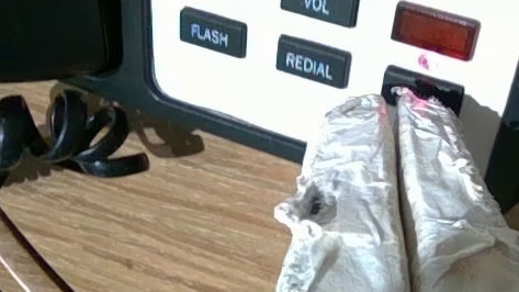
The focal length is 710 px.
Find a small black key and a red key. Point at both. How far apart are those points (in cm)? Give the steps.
Small black key: at (422, 89), depth ≈ 11.9 cm
Red key: at (436, 30), depth ≈ 11.3 cm
Gap across the image ≈ 0.9 cm
Depth gap = 11.9 − 11.3 = 0.6 cm
Straight-line distance = √(gap across the image² + depth gap²) = √(0.9² + 0.6²) = 1.1 cm
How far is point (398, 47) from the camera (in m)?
0.117
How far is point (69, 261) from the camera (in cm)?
22.1
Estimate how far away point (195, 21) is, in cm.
13.1
